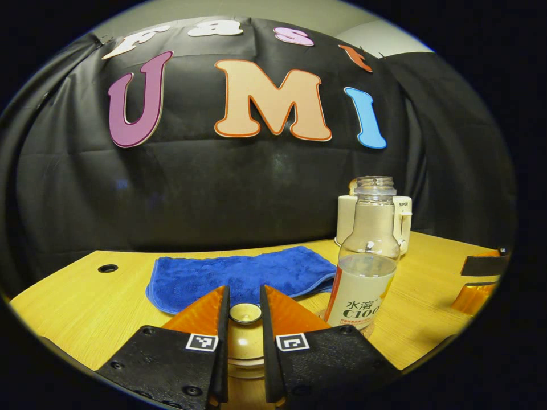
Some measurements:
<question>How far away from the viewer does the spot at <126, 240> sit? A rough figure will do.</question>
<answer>15 in</answer>
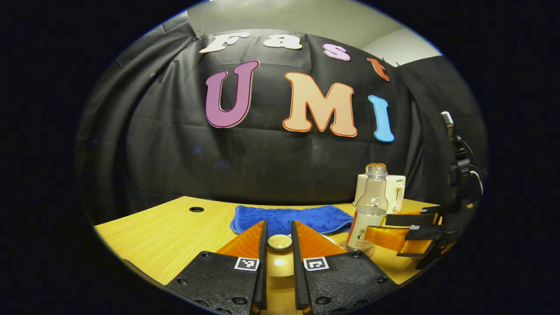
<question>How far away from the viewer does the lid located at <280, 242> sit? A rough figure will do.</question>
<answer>5 in</answer>
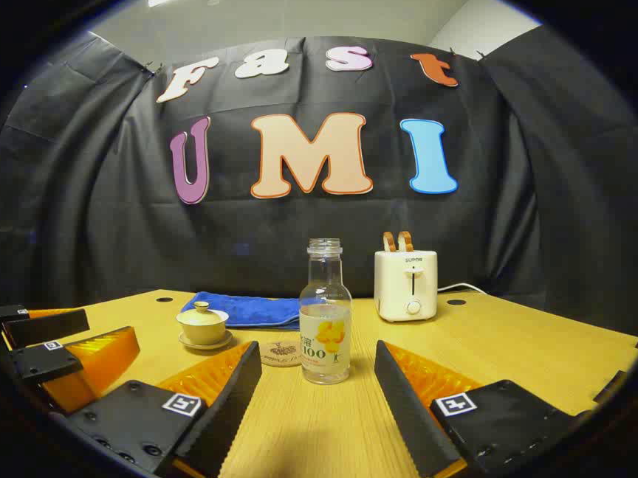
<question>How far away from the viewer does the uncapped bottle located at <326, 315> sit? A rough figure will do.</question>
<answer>9 in</answer>
